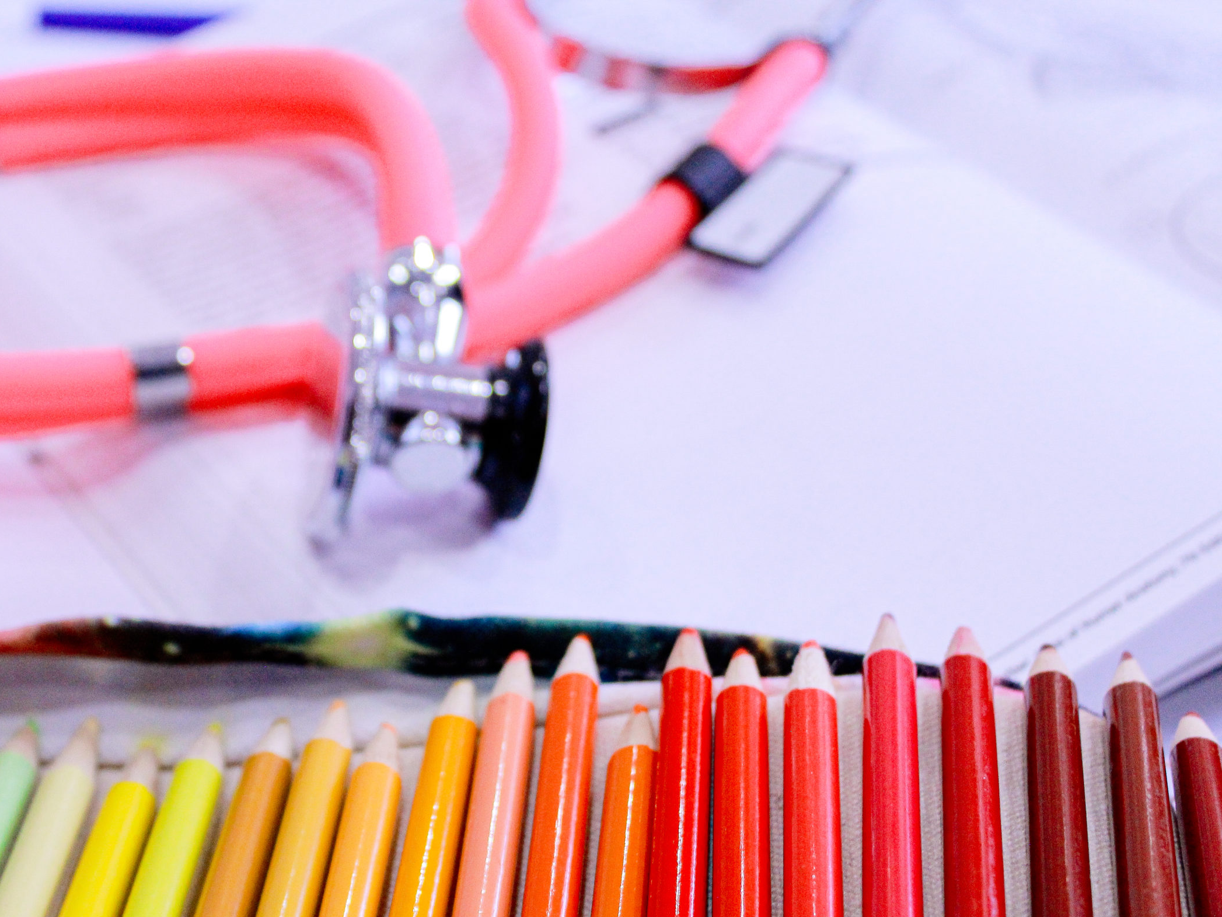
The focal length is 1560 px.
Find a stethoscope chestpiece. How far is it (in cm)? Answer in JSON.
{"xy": [433, 393], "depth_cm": 33.7}
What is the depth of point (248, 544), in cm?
35.6
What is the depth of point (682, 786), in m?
0.28
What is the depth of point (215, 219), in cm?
43.3
